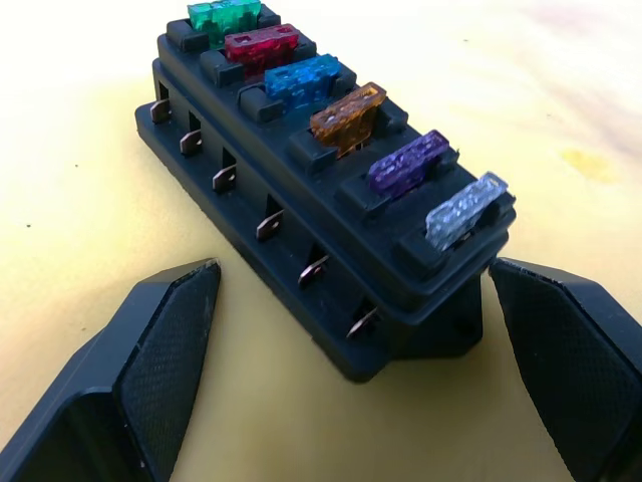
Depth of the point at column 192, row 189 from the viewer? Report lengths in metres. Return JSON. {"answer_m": 0.106}
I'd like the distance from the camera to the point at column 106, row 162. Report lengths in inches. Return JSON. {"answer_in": 4.7}
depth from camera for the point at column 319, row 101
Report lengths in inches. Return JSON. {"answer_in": 3.8}
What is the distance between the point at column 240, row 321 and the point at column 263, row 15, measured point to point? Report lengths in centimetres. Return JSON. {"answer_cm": 8.1}
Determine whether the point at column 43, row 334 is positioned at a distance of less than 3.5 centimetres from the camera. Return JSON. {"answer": false}
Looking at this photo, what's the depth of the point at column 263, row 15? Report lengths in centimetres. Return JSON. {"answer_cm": 10.7}
